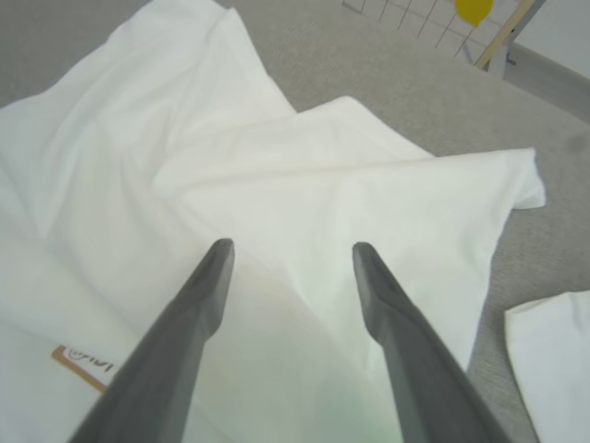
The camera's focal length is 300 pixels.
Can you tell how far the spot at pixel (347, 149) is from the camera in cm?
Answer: 18.8
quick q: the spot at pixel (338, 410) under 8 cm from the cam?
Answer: no
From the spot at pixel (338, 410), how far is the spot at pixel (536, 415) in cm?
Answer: 10.1
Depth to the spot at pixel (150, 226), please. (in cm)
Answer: 14.8
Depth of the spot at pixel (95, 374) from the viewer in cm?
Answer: 13.2
